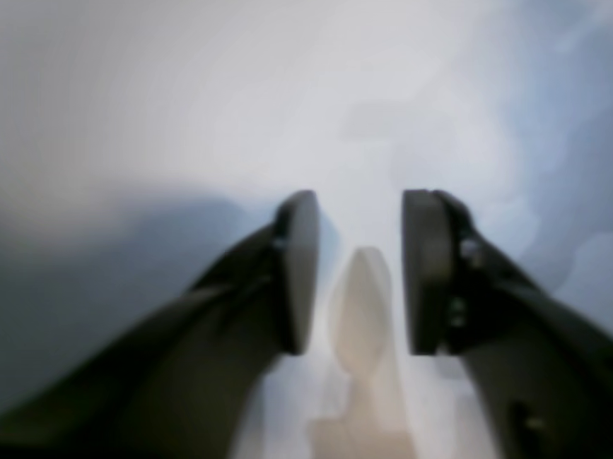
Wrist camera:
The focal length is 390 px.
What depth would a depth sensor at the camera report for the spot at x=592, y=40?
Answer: Around 12.3 cm
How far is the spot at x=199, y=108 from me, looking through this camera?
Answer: Around 16.0 cm
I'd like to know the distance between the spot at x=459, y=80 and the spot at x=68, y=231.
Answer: Around 16.1 cm
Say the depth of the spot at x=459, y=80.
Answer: Around 13.4 cm
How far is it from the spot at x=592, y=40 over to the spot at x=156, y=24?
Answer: Around 16.8 cm
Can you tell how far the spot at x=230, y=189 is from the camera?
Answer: Around 15.2 cm
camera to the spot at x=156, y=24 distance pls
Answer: Around 16.9 cm
